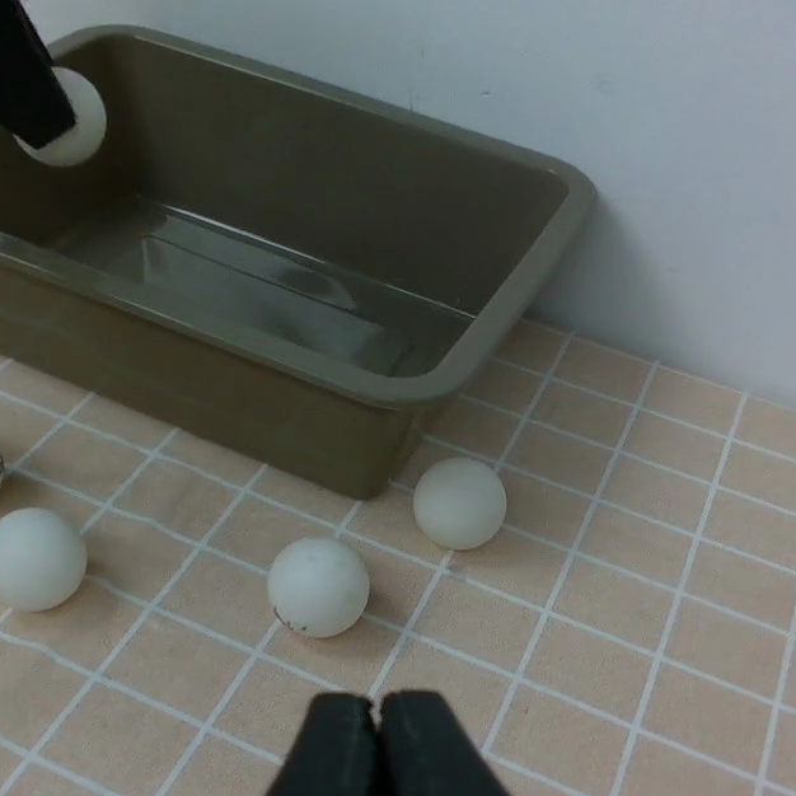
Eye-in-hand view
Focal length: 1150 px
| depth at the ball at (318, 570) | 0.44 meters. |
| the ball at (318, 570) width | 0.04 meters. |
